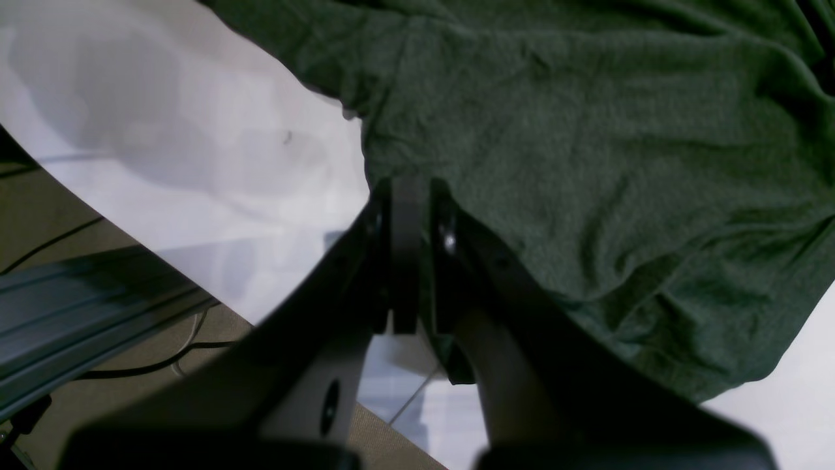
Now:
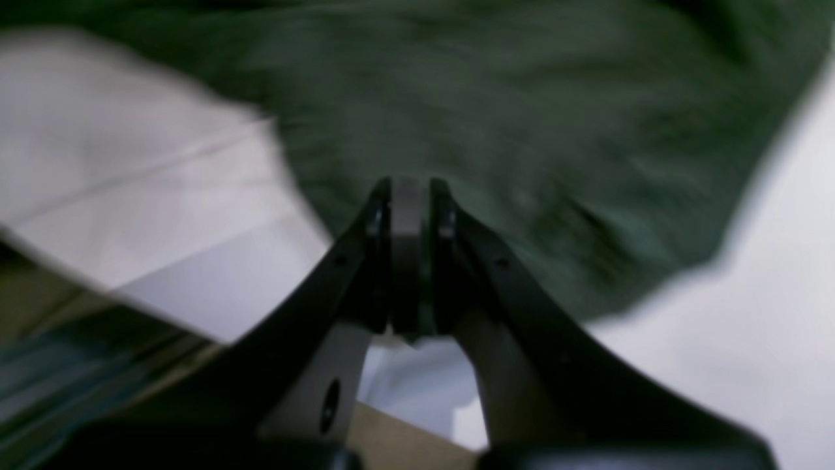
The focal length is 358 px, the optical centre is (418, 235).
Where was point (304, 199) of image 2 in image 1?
hidden
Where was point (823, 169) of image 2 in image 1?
out of view
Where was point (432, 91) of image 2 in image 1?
[541, 135]
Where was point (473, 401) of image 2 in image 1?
hidden
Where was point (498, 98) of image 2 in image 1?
[605, 159]
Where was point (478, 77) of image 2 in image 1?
[591, 133]
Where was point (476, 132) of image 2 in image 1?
[572, 188]
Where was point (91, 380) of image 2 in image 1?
[103, 324]
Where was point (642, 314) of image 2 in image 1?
hidden
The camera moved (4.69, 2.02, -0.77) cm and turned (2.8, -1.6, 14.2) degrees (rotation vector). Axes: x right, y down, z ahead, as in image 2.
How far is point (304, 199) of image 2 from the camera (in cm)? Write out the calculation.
Same point in image 1: hidden, so can't triangulate
Depth by eye ≈ 20.3 cm
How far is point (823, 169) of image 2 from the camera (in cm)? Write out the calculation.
Same point in image 1: out of view, so can't triangulate
Depth by eye ≈ 18.6 cm
